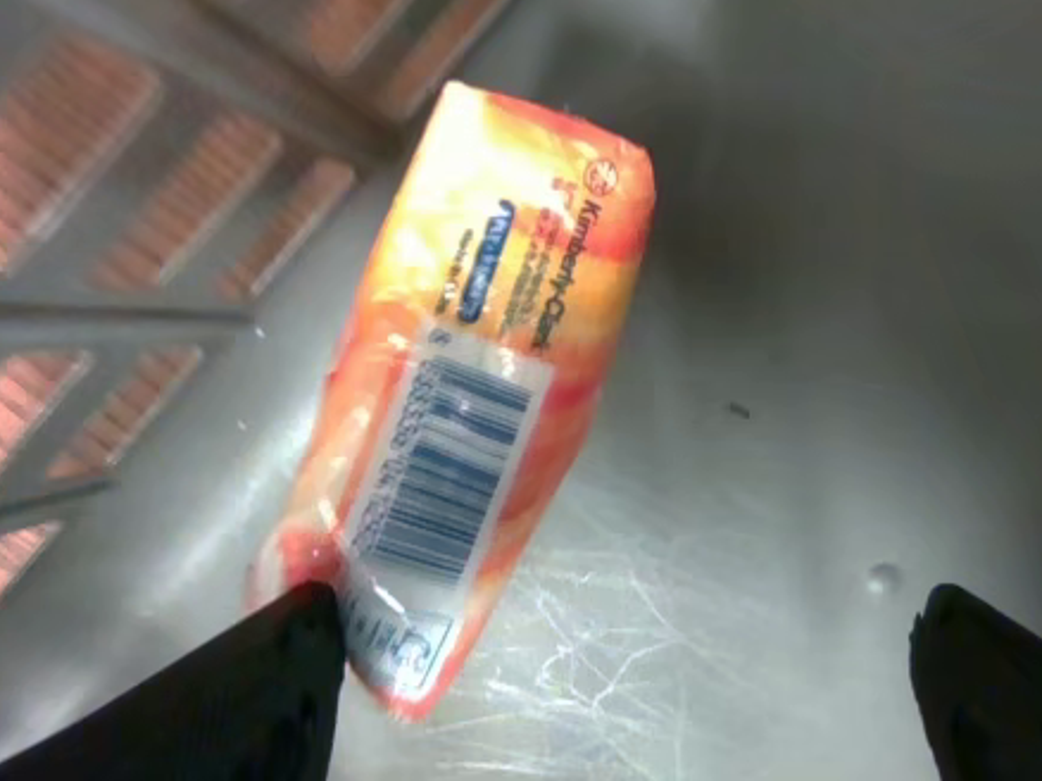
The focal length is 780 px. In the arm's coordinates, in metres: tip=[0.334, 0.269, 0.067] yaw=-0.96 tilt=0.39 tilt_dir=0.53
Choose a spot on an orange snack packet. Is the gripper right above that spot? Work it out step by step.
Orange snack packet: at (507, 253)
Spot straight below the gripper: (606, 518)
Gap right in the image ≈ -0.012 m
Gap up in the image ≈ 0.045 m
Image right, in the arm's axes = (cos(yaw), sin(yaw)) = (cos(-0.96), sin(-0.96)) = (0.574, -0.819)
Image up, in the arm's axes = (-sin(yaw), cos(yaw)) = (0.819, 0.574)
Move = gap right × image right + gap up × image up = -0.012 × (0.574, -0.819) + 0.045 × (0.819, 0.574) = (0.030, 0.036) m
Goal = tip + move = (0.334, 0.269) + (0.030, 0.036) = (0.364, 0.305) m
Length of the move = √(0.030² + 0.036²) = 0.047 m
Lined up (within 0.02 m)? 0.047 ≥ 0.02, so no
